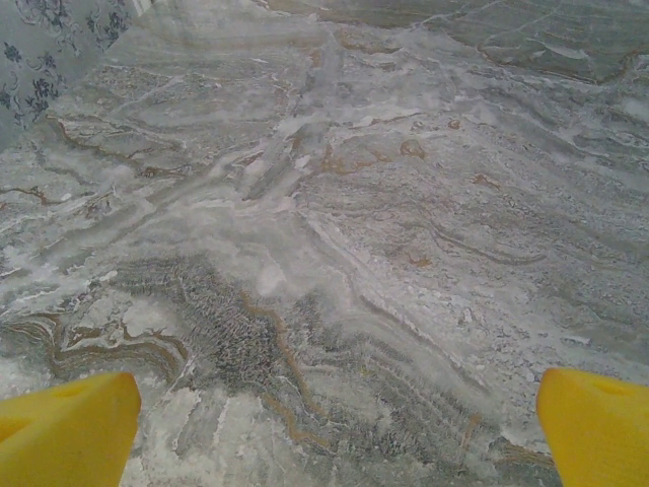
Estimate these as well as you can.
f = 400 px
So how far away from us is the point at (117, 357) in this picture in mm? No need to be exact. Use a full sentence. Answer: Measured from the camera, the point at (117, 357) is 154 mm away.
Is the point at (223, 228) further away from the camera than the point at (306, 425)? Answer yes or no. Answer: Yes
How far apart, point to point, are the point at (387, 386) and the point at (536, 192) in mm? No need to be exact. Use a full sentence. Answer: distance from the point at (387, 386) to the point at (536, 192) is roughly 125 mm
